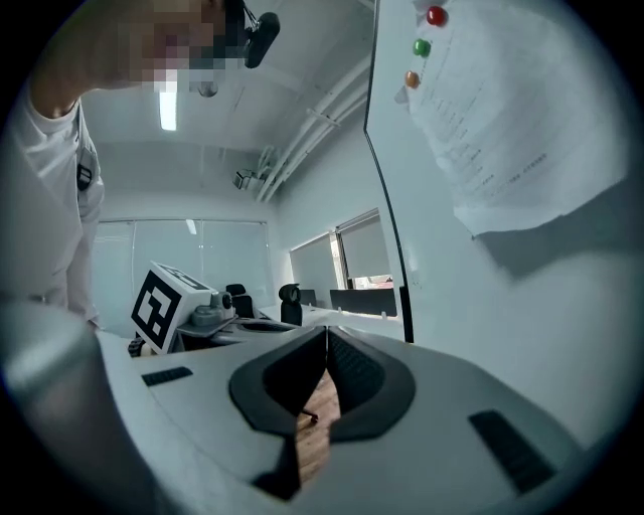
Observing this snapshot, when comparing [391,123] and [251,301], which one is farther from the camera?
[251,301]

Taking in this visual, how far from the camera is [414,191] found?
0.268m

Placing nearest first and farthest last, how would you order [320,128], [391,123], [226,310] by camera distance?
[226,310] → [391,123] → [320,128]

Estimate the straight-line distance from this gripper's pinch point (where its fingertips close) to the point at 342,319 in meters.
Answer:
1.391

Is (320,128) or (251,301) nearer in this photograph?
(320,128)

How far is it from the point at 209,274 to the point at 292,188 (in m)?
1.930

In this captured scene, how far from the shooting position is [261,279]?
2504 millimetres

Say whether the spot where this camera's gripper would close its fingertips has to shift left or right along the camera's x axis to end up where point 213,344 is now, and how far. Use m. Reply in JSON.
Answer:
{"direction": "left", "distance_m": 0.085}

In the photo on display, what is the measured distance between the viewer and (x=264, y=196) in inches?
104.68

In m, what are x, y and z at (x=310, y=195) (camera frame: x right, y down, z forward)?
(-0.201, -0.871, 2.088)

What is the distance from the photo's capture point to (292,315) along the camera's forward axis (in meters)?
1.103

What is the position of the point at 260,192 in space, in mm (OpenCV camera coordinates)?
(-1120, -1110, 2419)

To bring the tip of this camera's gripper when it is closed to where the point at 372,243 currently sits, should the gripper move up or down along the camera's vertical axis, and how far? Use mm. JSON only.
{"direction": "up", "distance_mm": 179}

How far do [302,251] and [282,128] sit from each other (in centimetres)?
200.4

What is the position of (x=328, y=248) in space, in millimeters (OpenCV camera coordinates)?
(55, -96, 2004)

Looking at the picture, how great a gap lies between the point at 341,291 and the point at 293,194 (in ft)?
5.834

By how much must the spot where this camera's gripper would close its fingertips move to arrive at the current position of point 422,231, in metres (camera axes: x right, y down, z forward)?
(0.202, -0.102, 0.165)

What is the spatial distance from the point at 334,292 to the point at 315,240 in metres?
0.854

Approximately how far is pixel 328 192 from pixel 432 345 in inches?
73.11

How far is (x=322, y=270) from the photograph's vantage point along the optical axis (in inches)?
83.85

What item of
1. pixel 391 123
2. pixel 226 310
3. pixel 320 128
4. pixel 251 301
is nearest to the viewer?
pixel 226 310

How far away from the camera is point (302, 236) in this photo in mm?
2333

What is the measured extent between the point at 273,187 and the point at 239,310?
6.639 feet

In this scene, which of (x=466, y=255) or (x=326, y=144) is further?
(x=326, y=144)

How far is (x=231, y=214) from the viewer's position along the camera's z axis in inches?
92.83

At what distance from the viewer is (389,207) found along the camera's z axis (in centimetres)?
41.9

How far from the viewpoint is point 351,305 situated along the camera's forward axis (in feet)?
4.845
